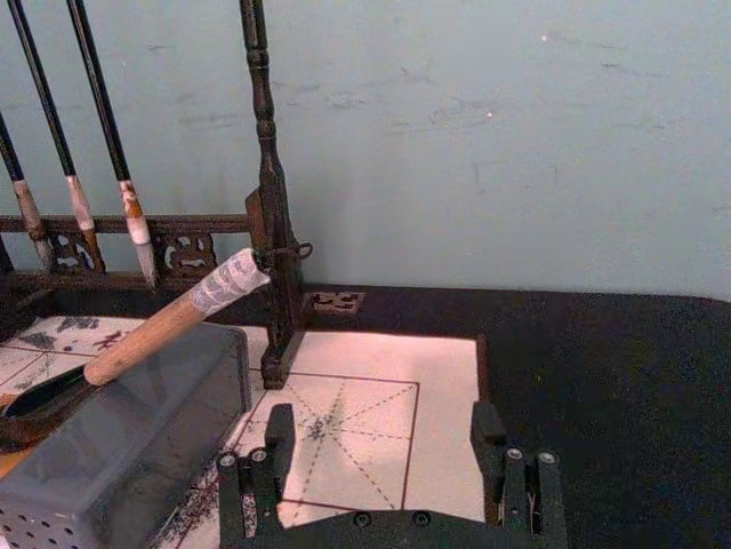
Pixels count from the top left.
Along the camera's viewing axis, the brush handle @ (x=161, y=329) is 7 inches out.
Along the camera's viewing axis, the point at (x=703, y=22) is 12 inches out.
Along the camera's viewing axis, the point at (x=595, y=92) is 13 inches out.
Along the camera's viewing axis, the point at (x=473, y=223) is 16 inches out.
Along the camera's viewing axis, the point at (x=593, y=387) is 11 inches out.
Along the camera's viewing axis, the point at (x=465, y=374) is 12 inches out.
